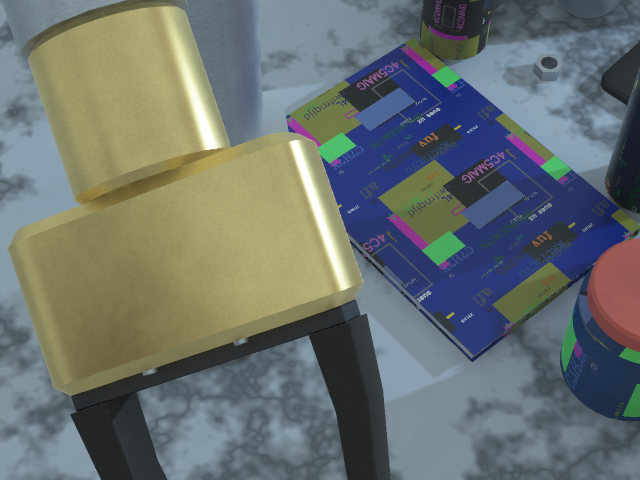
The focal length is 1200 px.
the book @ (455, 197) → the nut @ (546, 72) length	14.2 cm
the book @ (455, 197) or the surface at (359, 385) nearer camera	the surface at (359, 385)
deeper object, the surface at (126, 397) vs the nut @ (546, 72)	the nut @ (546, 72)
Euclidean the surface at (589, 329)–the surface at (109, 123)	39.9 cm
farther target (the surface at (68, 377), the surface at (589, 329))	the surface at (589, 329)
